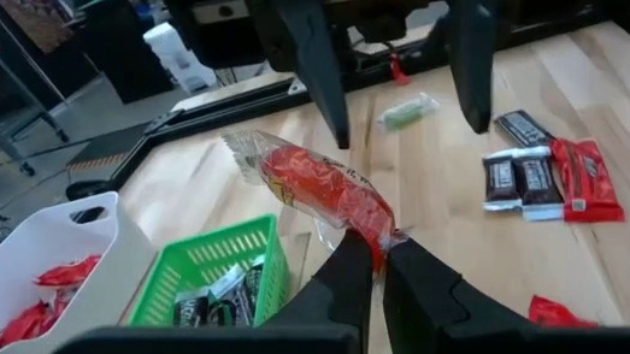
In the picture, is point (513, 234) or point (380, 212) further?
point (513, 234)

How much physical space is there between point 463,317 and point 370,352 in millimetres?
227

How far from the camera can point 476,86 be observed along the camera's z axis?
12.4cm

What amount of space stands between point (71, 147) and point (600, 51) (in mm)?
4500

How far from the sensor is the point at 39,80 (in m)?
4.806

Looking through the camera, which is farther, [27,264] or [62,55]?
[62,55]

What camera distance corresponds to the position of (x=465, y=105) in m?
0.132

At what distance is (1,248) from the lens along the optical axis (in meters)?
0.428

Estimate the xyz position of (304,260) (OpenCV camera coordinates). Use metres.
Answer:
(-0.009, 0.076, 0.355)

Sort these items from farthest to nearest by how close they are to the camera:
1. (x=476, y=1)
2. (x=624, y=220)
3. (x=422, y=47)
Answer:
1. (x=422, y=47)
2. (x=624, y=220)
3. (x=476, y=1)

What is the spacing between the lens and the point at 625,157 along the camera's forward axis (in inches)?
11.83

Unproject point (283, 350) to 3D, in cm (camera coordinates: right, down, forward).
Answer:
(-0.3, 1.6, 3.6)

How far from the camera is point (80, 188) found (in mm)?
616

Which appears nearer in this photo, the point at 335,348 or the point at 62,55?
the point at 335,348

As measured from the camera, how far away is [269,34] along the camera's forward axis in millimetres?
170

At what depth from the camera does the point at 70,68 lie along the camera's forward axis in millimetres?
5264

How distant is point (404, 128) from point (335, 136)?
0.345 meters

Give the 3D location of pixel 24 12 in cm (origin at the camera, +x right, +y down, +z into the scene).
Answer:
(-335.7, -190.9, 470.1)

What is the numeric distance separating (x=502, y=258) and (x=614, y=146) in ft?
0.493

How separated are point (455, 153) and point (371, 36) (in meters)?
0.221

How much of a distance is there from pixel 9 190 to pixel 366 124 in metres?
4.221

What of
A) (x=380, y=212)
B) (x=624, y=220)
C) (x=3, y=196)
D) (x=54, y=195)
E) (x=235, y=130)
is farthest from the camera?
(x=3, y=196)

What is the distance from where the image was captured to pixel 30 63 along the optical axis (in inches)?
184.44
